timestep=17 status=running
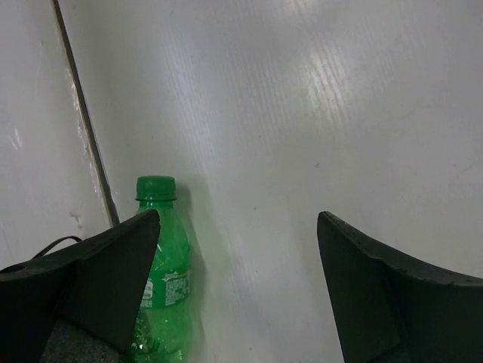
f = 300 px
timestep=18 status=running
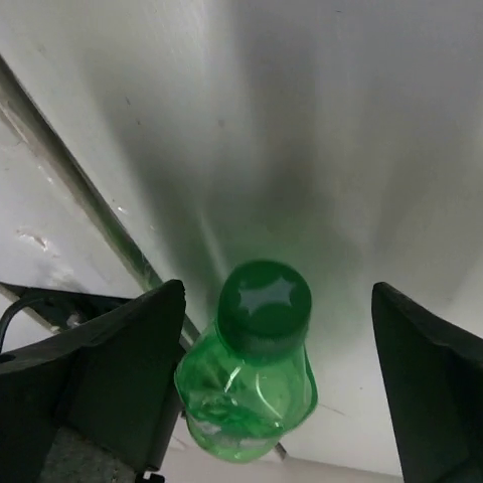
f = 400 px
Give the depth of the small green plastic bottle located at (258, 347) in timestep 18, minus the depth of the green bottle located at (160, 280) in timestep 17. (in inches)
-3.6
